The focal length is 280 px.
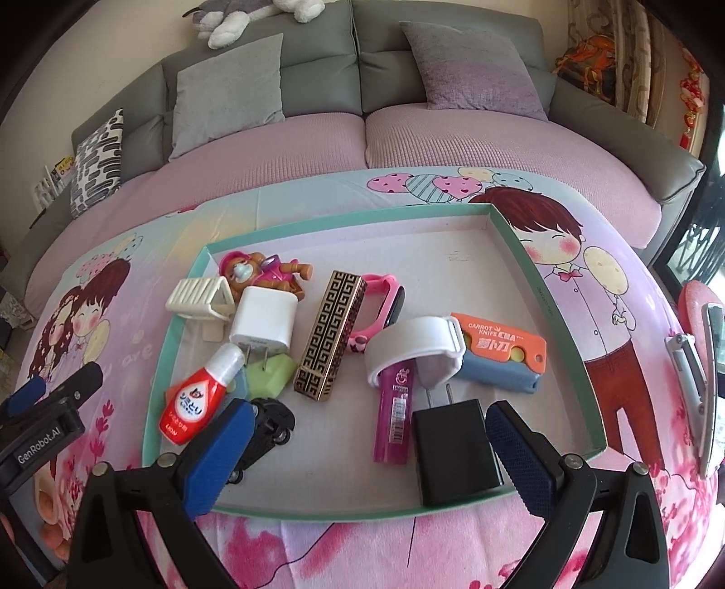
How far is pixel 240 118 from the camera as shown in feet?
1.967

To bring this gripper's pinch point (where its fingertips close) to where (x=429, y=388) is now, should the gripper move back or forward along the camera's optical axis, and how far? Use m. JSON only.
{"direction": "forward", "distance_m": 0.031}

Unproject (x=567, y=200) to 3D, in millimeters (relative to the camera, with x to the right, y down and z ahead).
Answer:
(273, -163, 283)

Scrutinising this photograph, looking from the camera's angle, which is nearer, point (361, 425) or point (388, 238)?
point (361, 425)

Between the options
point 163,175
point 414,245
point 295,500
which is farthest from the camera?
point 163,175

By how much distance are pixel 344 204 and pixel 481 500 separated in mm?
306

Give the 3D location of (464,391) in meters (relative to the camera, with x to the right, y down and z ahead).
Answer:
(0.062, 0.046, 0.167)

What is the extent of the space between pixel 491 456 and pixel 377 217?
21.2 cm

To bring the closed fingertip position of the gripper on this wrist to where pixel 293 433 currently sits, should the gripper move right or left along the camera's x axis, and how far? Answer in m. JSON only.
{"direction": "left", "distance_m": 0.048}

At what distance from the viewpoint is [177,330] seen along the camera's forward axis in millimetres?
195

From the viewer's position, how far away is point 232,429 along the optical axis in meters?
0.086

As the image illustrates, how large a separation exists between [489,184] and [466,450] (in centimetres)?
32.4

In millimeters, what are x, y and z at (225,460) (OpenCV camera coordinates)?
(-48, 48, 78)

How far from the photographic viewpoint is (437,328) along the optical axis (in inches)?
5.28

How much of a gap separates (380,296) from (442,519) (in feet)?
0.533

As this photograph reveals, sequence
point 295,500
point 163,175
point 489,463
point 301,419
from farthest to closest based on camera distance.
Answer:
point 163,175 → point 301,419 → point 295,500 → point 489,463

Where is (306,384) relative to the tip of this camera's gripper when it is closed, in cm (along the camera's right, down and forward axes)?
(-3.8, 0.2, 3.3)

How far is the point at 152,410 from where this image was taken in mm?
149

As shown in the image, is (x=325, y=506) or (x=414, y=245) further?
(x=414, y=245)

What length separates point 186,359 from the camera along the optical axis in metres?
0.197

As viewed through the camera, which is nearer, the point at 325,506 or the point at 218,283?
the point at 325,506

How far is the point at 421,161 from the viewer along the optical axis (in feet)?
1.350

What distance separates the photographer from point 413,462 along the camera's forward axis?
14.5cm

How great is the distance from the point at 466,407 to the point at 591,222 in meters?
0.308

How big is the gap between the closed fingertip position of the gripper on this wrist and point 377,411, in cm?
4.2

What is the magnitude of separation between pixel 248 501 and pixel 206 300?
13.8cm

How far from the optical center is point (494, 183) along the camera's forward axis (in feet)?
1.008
